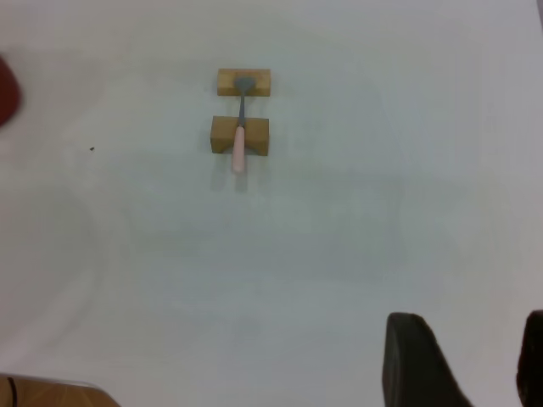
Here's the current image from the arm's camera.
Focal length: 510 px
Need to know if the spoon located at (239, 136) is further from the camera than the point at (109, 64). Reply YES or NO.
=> NO
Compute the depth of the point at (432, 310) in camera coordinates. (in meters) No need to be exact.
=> 0.48
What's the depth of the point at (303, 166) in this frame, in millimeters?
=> 556
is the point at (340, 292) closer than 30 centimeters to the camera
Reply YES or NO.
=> NO
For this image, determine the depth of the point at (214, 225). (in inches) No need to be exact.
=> 21
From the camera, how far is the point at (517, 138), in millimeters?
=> 578
